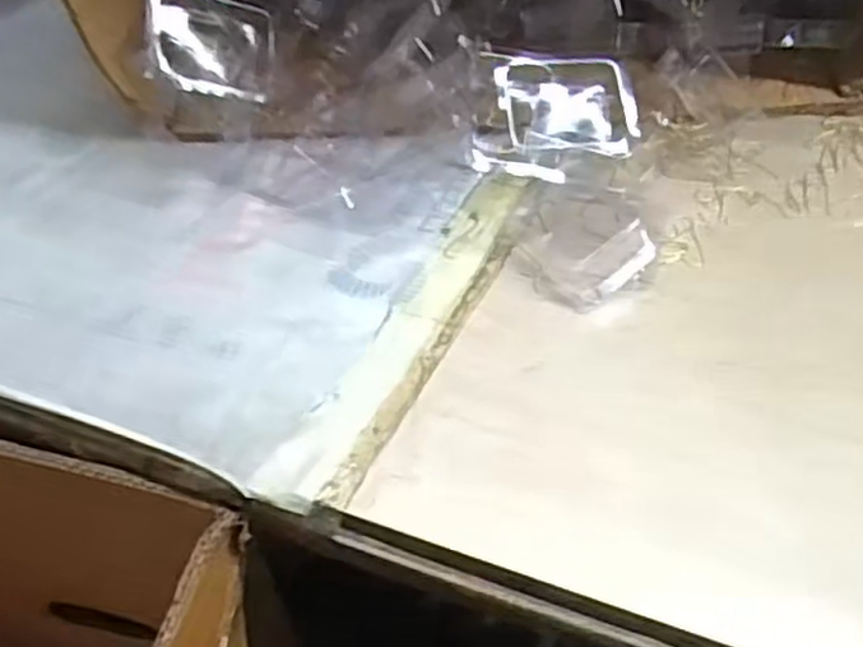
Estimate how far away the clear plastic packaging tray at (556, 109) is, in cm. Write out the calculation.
Edge pixels: (471, 134), (641, 134)
Real span: about 11.6 cm
Span in pixels = 641 - 471 = 170 px
Focal length: about 850 px
Depth = focal length * real span / span in pixels = 850 * 11.6 / 170 = 58.0 cm
